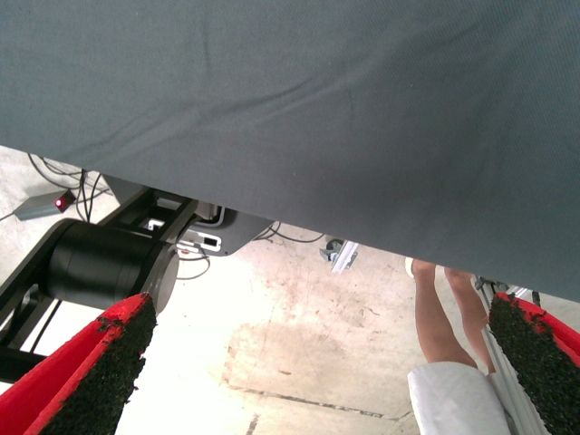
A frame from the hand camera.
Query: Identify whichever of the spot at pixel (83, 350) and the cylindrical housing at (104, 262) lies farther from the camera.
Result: the cylindrical housing at (104, 262)
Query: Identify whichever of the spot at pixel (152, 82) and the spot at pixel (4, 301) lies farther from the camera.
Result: the spot at pixel (4, 301)
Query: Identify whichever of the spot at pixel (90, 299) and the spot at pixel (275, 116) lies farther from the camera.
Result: the spot at pixel (90, 299)
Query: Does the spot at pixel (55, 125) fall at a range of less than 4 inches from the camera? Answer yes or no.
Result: no
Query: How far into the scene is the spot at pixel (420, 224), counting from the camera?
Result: 8.8 inches
